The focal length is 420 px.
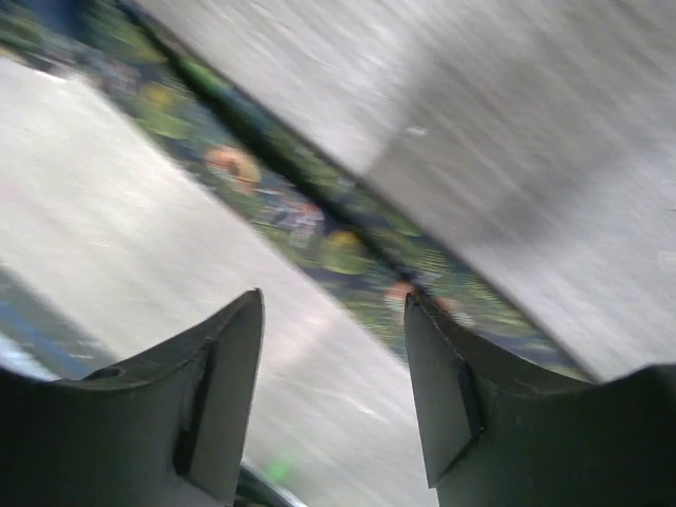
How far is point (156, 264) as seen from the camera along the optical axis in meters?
0.236

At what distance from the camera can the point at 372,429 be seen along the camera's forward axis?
25.0 cm

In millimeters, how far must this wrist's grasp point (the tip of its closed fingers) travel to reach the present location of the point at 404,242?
42

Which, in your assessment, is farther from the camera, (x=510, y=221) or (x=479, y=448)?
(x=510, y=221)

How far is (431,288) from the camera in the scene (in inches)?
6.93

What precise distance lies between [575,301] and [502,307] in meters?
0.027

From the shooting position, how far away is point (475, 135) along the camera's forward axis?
138 mm

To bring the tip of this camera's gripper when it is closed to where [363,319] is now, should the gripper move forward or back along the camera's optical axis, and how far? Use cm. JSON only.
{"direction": "forward", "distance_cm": 4.4}

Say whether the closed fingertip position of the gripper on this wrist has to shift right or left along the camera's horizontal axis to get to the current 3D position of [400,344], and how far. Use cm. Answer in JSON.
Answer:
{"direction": "right", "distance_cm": 3.2}

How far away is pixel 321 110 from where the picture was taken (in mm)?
153

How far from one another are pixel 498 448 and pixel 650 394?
31 mm

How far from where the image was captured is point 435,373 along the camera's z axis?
102mm

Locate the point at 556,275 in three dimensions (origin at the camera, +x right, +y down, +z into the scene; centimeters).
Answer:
(8.1, 0.8, 15.4)

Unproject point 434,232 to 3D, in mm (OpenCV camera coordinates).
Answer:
(37, -8, 163)

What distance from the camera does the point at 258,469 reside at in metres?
0.335

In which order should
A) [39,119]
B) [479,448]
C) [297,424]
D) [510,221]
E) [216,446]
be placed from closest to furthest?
[479,448]
[216,446]
[510,221]
[39,119]
[297,424]

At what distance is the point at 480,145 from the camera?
0.457 ft

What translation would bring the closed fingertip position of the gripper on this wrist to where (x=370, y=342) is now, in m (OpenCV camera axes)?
(0.018, 0.028, 0.061)

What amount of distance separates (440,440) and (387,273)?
0.280ft

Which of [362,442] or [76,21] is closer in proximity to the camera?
[76,21]

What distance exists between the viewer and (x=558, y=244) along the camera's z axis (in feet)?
0.485

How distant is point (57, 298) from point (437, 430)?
30.4 centimetres

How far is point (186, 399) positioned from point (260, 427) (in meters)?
0.240

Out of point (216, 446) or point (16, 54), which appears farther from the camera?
point (16, 54)

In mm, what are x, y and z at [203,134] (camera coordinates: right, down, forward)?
(-56, -49, 169)

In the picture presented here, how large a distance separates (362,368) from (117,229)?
157mm

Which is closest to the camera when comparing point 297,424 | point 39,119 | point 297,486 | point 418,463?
point 39,119
